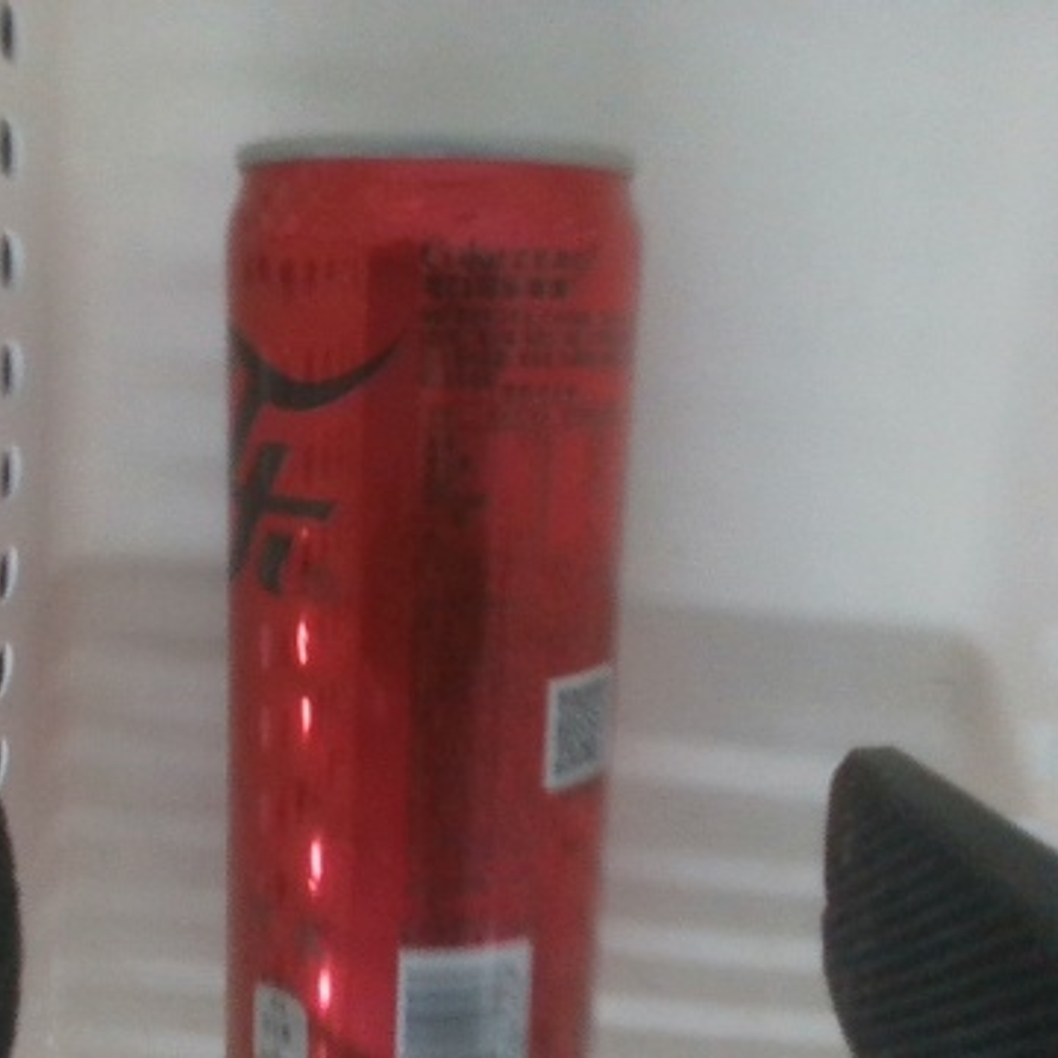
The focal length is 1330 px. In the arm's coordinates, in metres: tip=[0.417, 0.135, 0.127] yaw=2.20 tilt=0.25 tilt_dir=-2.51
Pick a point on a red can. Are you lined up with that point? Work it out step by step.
Red can: at (433, 589)
Spot straight below the gripper: (421, 722)
Gap right in the image ≈ 0.002 m
Gap up in the image ≈ 0.017 m
Image right, in the arm's axes = (cos(yaw), sin(yaw)) = (cos(2.20), sin(2.20)) = (-0.589, 0.808)
Image up, in the arm's axes = (-sin(yaw), cos(yaw)) = (-0.808, -0.589)
Move = gap right × image right + gap up × image up = 0.002 × (-0.589, 0.808) + 0.017 × (-0.808, -0.589) = (-0.015, -0.008) m
Goal = tip + move = (0.417, 0.135) + (-0.015, -0.008) = (0.402, 0.127) m
Length of the move = √((-0.015)² + (-0.008)²) = 0.017 m
Lined up (within 0.02 m)? 0.017 < 0.02, so yes
